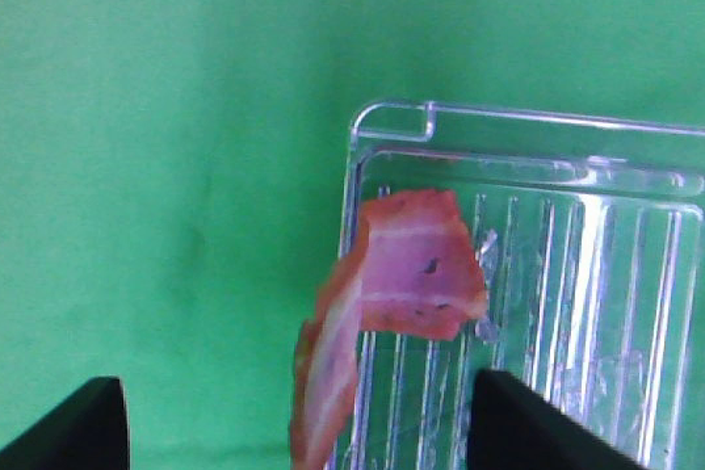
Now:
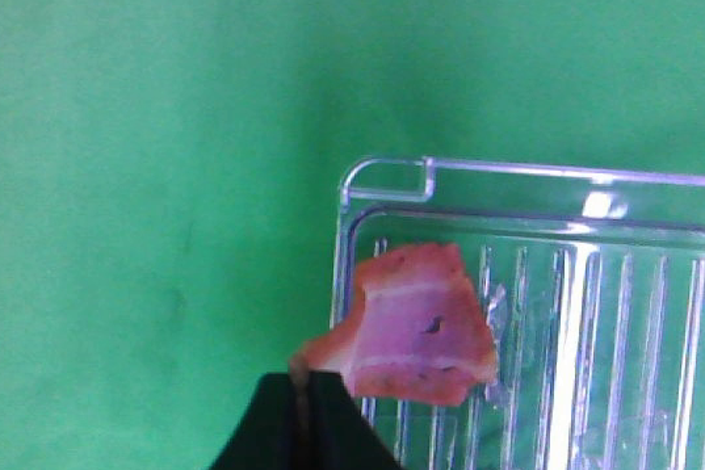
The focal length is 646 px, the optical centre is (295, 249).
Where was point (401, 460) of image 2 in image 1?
[398, 390]
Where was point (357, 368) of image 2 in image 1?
[360, 303]
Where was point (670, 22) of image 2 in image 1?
out of view
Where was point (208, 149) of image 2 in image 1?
[228, 99]
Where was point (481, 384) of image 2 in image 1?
[472, 320]
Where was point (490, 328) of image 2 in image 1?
[482, 270]
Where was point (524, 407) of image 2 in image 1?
[511, 343]
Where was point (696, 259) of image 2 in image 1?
[672, 210]
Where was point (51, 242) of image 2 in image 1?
[83, 181]
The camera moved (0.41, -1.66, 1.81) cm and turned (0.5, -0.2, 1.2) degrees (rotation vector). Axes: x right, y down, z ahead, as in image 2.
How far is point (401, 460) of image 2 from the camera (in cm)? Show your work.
In image 1: (398, 390)
Lens distortion: small
Without the rotation = (398, 390) rotated by (-0.5, 0.2, -1.2) degrees = (404, 394)
Shift in y = 394 − 460 = -66 px
Pixels from centre = 394 − 249 = 145 px
Depth = (focal length × move down − pixels from centre × move ahead) ÷ shift = (646 × (-1.66) − 145 × 1.81) ÷ (-66) = (-1072.36 − 262.45) ÷ (-66) = -1334.81 ÷ (-66) = 20.2 cm
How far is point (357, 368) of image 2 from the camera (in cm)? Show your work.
In image 1: (360, 303)
Lens distortion: small
Without the rotation = (360, 303) rotated by (-0.5, 0.2, -1.2) degrees = (364, 307)
Shift in y = 307 − 368 = -61 px
Pixels from centre = 307 − 249 = 58 px
Depth = (focal length × move down − pixels from centre × move ahead) ÷ shift = (646 × (-1.66) − 58 × 1.81) ÷ (-61) = (-1072.36 − 104.98) ÷ (-61) = -1177.34 ÷ (-61) = 19.3 cm
